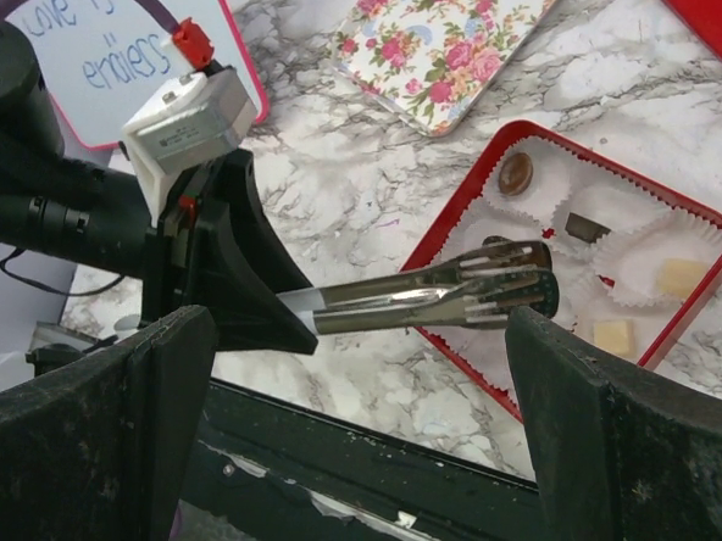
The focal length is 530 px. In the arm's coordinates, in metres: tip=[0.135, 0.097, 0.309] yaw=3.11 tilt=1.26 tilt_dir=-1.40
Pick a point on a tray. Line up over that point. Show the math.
Tray: at (475, 196)
Going straight down, the gripper lands at: (581, 389)
Gap right in the image ≈ -0.060 m
Gap up in the image ≈ 0.157 m
Image right, in the arm's axes = (cos(yaw), sin(yaw)) = (cos(3.11), sin(3.11)) = (-1.000, 0.032)
Image up, in the arm's axes = (-sin(yaw), cos(yaw)) = (-0.032, -1.000)
Move = gap right × image right + gap up × image up = -0.060 × (-1.000, 0.032) + 0.157 × (-0.032, -1.000) = (0.055, -0.159) m
Goal = tip + move = (0.135, 0.097) + (0.055, -0.159) = (0.190, -0.062) m
Length of the move = √(0.055² + (-0.159)²) = 0.168 m
Lined up already (within 0.02 m)? 0.168 ≥ 0.02, so no
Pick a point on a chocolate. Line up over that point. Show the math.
Chocolate: at (518, 166)
Going straight down, the gripper lands at: (581, 389)
Gap right in the image ≈ -0.024 m
Gap up in the image ≈ 0.179 m
Image right, in the arm's axes = (cos(yaw), sin(yaw)) = (cos(3.11), sin(3.11)) = (-1.000, 0.032)
Image up, in the arm's axes = (-sin(yaw), cos(yaw)) = (-0.032, -1.000)
Move = gap right × image right + gap up × image up = -0.024 × (-1.000, 0.032) + 0.179 × (-0.032, -1.000) = (0.018, -0.180) m
Goal = tip + move = (0.135, 0.097) + (0.018, -0.180) = (0.153, -0.083) m
Length of the move = √(0.018² + (-0.180)²) = 0.181 m
Lined up already (within 0.02 m)? 0.181 ≥ 0.02, so no
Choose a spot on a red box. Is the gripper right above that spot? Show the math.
Red box: at (522, 129)
Going straight down, the gripper lands at: (581, 389)
Gap right in the image ≈ -0.011 m
Gap up in the image ≈ 0.199 m
Image right, in the arm's axes = (cos(yaw), sin(yaw)) = (cos(3.11), sin(3.11)) = (-1.000, 0.032)
Image up, in the arm's axes = (-sin(yaw), cos(yaw)) = (-0.032, -1.000)
Move = gap right × image right + gap up × image up = -0.011 × (-1.000, 0.032) + 0.199 × (-0.032, -1.000) = (0.005, -0.199) m
Goal = tip + move = (0.135, 0.097) + (0.005, -0.199) = (0.140, -0.102) m
Length of the move = √(0.005² + (-0.199)²) = 0.199 m
Lined up (within 0.02 m)? 0.199 ≥ 0.02, so no
